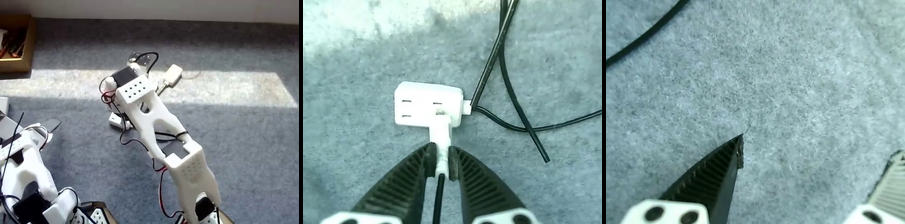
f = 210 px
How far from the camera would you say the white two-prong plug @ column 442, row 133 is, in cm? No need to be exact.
14
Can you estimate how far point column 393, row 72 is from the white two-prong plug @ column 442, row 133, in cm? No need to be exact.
6
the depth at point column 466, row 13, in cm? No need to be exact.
15
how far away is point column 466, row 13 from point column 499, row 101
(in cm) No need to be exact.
7
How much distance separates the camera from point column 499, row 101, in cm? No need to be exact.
17
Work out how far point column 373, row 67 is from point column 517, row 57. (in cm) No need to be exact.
11
